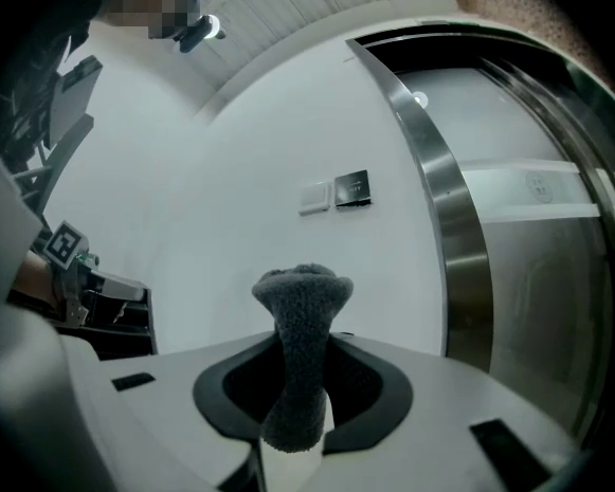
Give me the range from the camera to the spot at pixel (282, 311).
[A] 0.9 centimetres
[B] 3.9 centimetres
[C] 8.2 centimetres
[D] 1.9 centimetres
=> C
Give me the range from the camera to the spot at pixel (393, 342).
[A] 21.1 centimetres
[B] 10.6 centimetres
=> A
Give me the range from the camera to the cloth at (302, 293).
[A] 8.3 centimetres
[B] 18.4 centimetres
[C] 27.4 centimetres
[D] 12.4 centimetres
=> A
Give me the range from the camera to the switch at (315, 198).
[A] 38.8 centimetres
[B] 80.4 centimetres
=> A
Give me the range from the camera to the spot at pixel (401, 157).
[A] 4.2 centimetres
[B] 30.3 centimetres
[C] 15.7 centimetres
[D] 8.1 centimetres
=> B
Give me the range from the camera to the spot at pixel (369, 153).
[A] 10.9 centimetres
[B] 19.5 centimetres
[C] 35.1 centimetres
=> C
